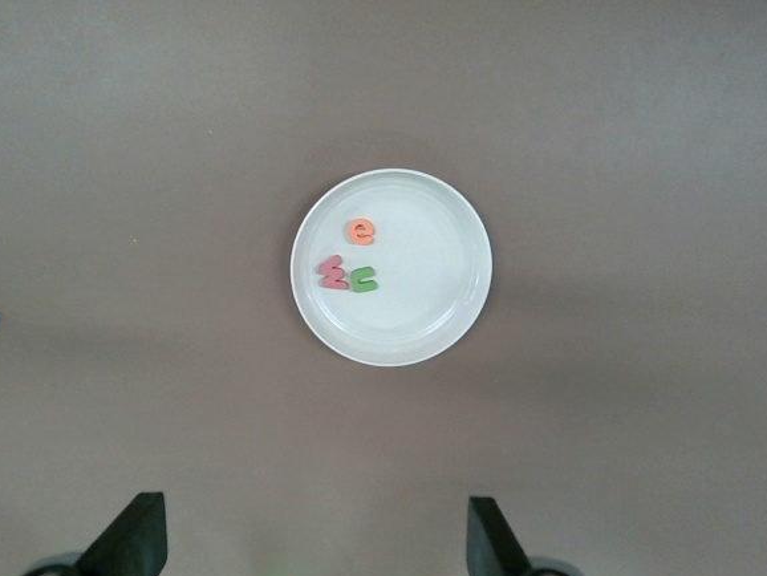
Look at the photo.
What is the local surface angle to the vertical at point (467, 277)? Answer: About 62°.
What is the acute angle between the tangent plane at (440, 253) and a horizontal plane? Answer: About 4°.
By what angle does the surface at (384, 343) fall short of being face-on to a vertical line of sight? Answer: About 24°.
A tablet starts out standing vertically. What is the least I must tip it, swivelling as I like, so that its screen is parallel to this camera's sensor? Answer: About 75°.
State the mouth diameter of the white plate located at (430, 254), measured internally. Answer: About 18.8 cm.
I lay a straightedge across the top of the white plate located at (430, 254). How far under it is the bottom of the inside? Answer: About 1.9 cm.
